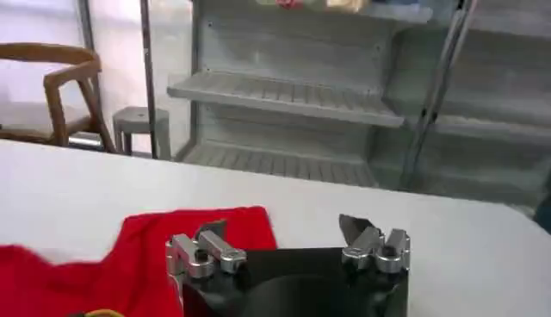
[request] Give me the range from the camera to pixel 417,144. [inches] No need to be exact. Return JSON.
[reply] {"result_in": 38}
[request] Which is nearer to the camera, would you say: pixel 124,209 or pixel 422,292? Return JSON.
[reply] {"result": "pixel 422,292"}
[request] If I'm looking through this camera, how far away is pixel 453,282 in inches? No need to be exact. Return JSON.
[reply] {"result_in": 11}
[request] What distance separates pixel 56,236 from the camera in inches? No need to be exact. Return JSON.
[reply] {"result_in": 11}
